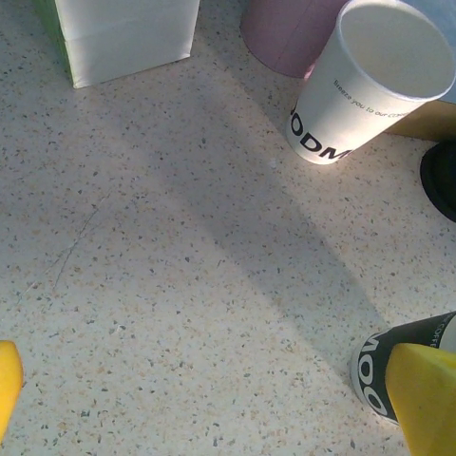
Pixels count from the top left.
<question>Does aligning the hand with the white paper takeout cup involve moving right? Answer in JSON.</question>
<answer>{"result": true}</answer>
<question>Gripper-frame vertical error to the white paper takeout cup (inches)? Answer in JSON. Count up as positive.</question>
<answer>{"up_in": 1.9}</answer>
